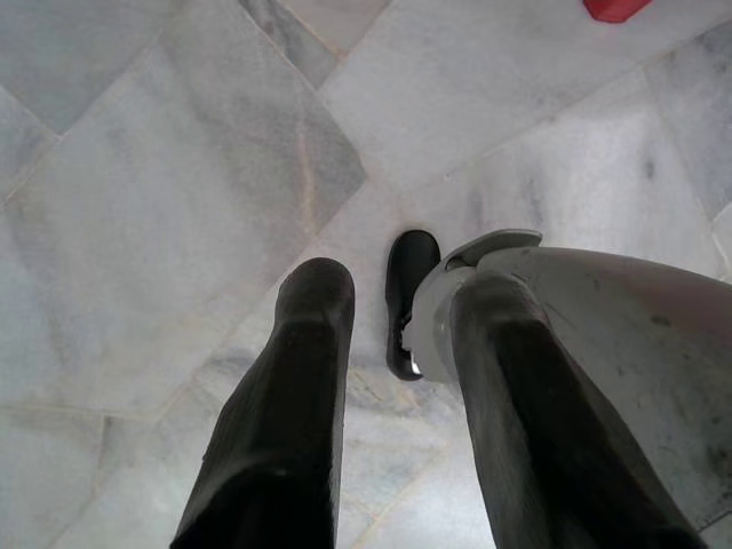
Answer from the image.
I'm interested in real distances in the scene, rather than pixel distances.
The direct distance between the point at x=387, y=231 and the point at x=82, y=483 works out to 54.3 cm.
The Euclidean distance from the point at x=710, y=157 to the point at x=548, y=58 measures 26.8 cm.
From the viewpoint of this photo, the point at x=82, y=483 is 63.6 cm away.
Seen from the camera, the point at x=548, y=58 lies at a depth of 62.8 cm.
Taking depth into account, the point at x=143, y=405 and the point at x=114, y=246 are 22.0 cm apart.
The point at x=387, y=231 lies at roughly 62.7 cm from the camera.
